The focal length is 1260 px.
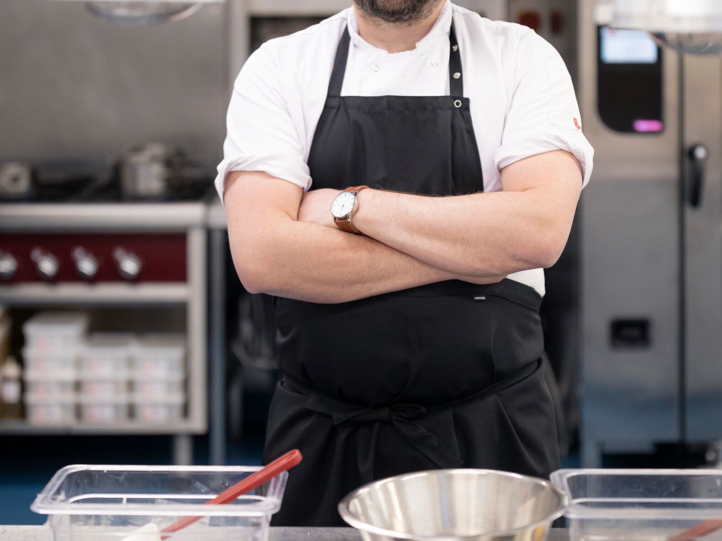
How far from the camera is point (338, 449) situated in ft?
6.88

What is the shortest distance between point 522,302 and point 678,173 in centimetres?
221

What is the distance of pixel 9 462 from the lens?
15.2 ft

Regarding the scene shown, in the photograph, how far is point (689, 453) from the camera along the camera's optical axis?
443cm

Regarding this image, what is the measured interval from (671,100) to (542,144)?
7.34ft

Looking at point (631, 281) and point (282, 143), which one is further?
point (631, 281)

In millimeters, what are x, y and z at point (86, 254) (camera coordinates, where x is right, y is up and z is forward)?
(-926, 54, 4270)

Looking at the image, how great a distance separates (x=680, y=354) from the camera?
4227mm

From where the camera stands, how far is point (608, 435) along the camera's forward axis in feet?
14.0

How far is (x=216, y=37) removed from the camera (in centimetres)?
511

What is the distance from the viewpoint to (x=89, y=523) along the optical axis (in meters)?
1.49

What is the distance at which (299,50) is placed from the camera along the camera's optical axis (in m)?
2.17

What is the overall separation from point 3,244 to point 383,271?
262cm

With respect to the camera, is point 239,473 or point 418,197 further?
point 418,197

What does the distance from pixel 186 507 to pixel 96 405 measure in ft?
9.50

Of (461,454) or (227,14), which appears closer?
(461,454)

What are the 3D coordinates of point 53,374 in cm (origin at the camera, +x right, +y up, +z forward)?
(-104, -35, 427)

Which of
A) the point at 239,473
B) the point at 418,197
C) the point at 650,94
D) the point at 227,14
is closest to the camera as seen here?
the point at 239,473

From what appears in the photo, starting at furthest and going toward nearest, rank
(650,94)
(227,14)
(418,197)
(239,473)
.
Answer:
(227,14), (650,94), (418,197), (239,473)

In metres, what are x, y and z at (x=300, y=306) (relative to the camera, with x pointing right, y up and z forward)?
(-0.10, -0.06, 2.09)

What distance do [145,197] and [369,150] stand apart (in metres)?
2.38

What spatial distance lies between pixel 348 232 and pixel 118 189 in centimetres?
282

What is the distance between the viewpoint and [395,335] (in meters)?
2.04
